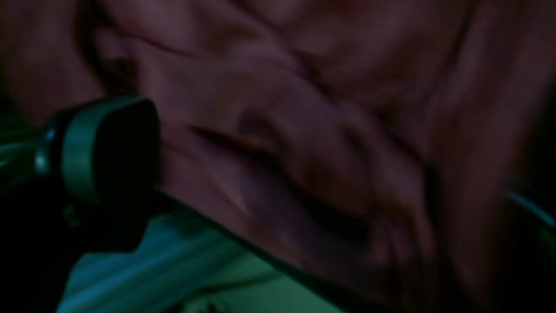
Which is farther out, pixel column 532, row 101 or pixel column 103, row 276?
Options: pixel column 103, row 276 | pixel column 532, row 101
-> pixel column 103, row 276
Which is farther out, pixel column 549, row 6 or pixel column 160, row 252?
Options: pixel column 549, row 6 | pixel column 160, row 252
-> pixel column 160, row 252
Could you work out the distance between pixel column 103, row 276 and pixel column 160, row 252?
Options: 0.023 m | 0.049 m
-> 0.049 m
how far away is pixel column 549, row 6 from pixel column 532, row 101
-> 0.019 m
